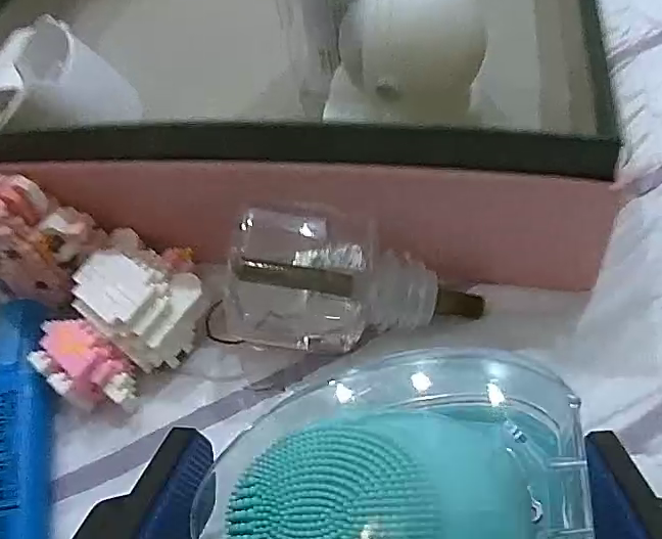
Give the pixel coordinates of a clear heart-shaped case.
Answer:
(533, 500)

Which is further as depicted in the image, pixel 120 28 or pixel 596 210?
pixel 120 28

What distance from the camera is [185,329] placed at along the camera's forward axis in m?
0.18

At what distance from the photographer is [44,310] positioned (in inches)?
7.73

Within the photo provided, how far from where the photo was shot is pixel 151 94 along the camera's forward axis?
263mm

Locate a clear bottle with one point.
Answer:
[298, 290]

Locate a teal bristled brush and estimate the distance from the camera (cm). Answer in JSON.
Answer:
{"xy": [360, 521], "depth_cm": 8.8}

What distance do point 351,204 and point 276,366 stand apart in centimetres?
5.2

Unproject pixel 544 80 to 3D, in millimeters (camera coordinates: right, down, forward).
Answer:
(82, -75, 229)

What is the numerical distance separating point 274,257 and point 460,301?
5.4cm

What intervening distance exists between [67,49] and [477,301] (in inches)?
6.83

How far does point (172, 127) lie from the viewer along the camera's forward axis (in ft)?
0.54

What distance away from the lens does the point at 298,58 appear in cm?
23.4

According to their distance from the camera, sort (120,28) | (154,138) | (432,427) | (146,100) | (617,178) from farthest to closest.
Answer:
(120,28) > (146,100) > (154,138) > (617,178) > (432,427)

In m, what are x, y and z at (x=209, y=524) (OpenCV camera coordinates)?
(-0.021, 0.043, 0.101)

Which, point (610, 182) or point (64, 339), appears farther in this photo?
point (64, 339)

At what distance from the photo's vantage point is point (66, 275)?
192 millimetres

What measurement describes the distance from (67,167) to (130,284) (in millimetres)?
41

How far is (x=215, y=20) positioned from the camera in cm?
29.2

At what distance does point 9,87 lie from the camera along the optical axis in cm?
25.3
